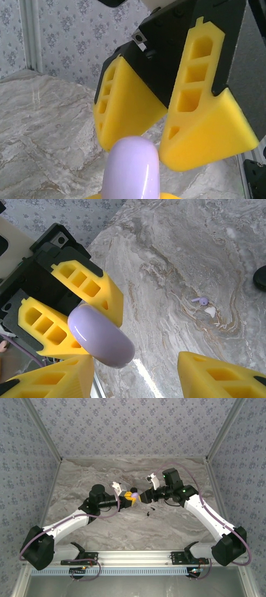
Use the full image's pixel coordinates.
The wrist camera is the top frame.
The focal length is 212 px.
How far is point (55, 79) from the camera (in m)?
0.71
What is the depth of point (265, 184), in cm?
40.5
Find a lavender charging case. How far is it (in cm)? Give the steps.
Position in the image: (131, 185)
Edge pixels: (101, 196), (159, 196)
Apparent size = 159 - 101 = 58 px
Actual size: about 1.9 cm
Distance = focal length * actual size / apparent size = 212 * 1.9 / 58 = 6.9 cm
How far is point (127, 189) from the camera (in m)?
0.07
